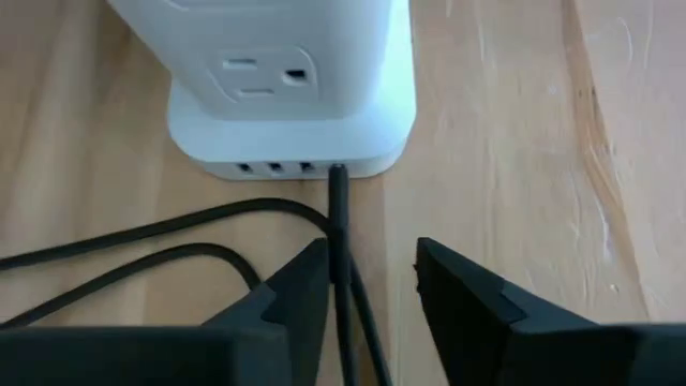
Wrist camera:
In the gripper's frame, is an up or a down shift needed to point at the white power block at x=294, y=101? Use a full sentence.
In the end effector's frame, pointing straight at the white power block at x=294, y=101 requires the gripper to move up.
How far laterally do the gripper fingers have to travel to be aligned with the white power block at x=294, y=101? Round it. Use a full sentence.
The left/right gap between the gripper fingers and the white power block at x=294, y=101 measures 1 inch left.
